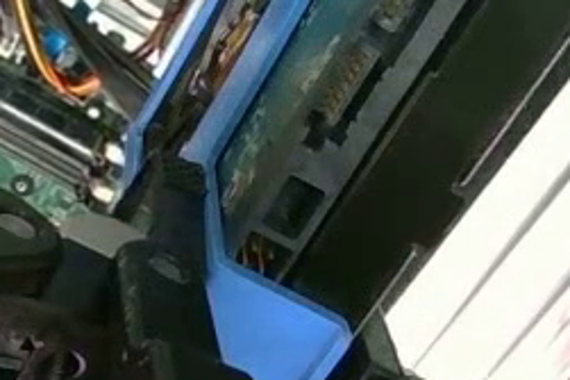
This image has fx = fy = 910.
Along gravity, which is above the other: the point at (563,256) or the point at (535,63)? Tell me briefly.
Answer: It's the point at (535,63).
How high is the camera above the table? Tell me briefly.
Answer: It's 434 mm up.
